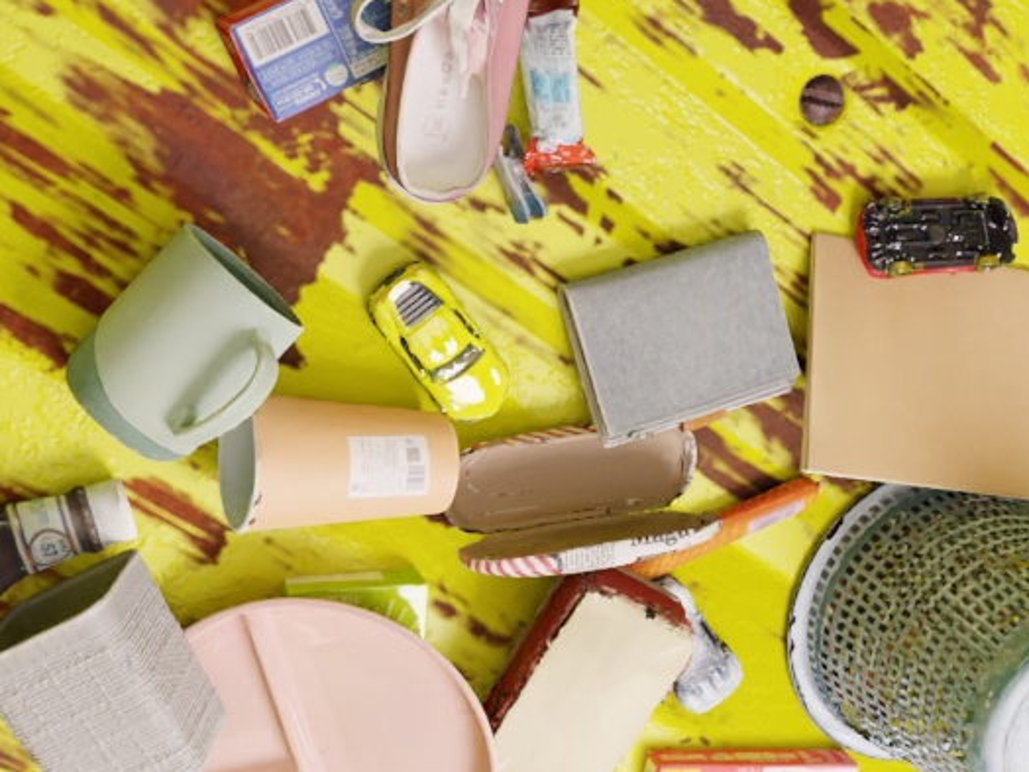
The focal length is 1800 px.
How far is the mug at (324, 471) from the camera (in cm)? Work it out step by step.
Opposite edges: (219, 469), (460, 447)
Real size ≈ 13.7 cm
Apparent size = √((460 - 219)² + (469 - 447)²) = 242 px
Distance from the camera = focal length × real size / apparent size = 1800 × 13.7 / 242 = 101.9 cm
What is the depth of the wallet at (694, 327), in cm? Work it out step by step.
Opposite edges: (578, 368), (785, 308)
Real size ≈ 12.9 cm
Apparent size = √((785 - 578)² + (368 - 308)²) = 216 px
Distance from the camera = focal length × real size / apparent size = 1800 × 12.9 / 216 = 107.5 cm
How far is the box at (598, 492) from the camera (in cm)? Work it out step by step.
Opposite edges: (446, 516), (694, 474)
Real size ≈ 14.9 cm
Apparent size = √((694 - 446)² + (516 - 474)²) = 252 px
Distance from the camera = focal length × real size / apparent size = 1800 × 14.9 / 252 = 106.4 cm
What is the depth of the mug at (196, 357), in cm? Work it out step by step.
Opposite edges: (258, 274), (112, 435)
Real size ≈ 11.4 cm
Apparent size = √((258 - 112)² + (435 - 274)²) = 217 px
Distance from the camera = focal length × real size / apparent size = 1800 × 11.4 / 217 = 94.6 cm
